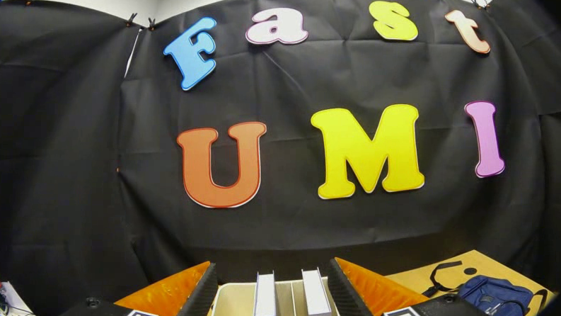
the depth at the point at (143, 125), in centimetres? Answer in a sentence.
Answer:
From the viewpoint of this photo, the point at (143, 125) is 61.8 cm away.
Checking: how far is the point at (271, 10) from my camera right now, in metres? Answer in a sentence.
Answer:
The z-distance from the camera to the point at (271, 10) is 0.613 m.
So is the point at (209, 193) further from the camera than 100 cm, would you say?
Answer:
No
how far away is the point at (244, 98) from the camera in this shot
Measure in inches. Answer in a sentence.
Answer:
Seen from the camera, the point at (244, 98) lies at a depth of 24.3 in.
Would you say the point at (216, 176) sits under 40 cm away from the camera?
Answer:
No
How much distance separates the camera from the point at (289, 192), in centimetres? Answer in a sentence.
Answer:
The camera sees the point at (289, 192) at a depth of 60.2 cm.
